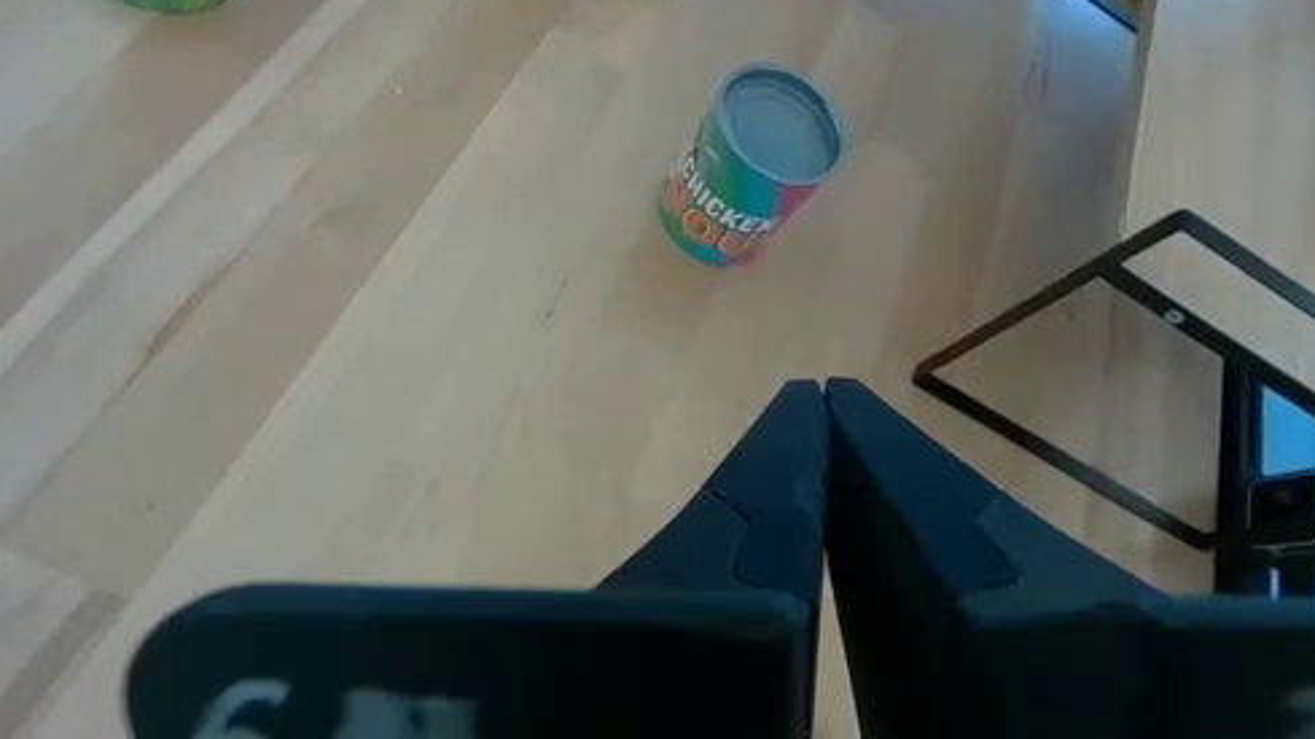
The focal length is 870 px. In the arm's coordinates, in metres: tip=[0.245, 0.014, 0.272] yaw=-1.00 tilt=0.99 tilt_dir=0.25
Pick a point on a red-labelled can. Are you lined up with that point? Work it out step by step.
Red-labelled can: pixel (748, 167)
Where the gripper would land if lowered vertically: (446, 677)
Error right in the picture ~ 0.080 m
Error up in the picture ~ 0.196 m
Picture right, in the arm's axes = (cos(yaw), sin(yaw)) = (cos(-1.00), sin(-1.00)) = (0.540, -0.841)
Picture up, in the arm's axes = (-sin(yaw), cos(yaw)) = (0.841, 0.540)
Move = error right * picture right + error up * picture up = 0.080 * (0.540, -0.841) + 0.196 * (0.841, 0.540) = (0.208, 0.039) m
New position = tip + move = (0.245, 0.014) + (0.208, 0.039) = (0.453, 0.053) m
Distance to move = sqrt(0.208**2 + 0.039**2) = 0.212 m
Lined up (within 0.02 m)? 0.212 >= 0.02, so no
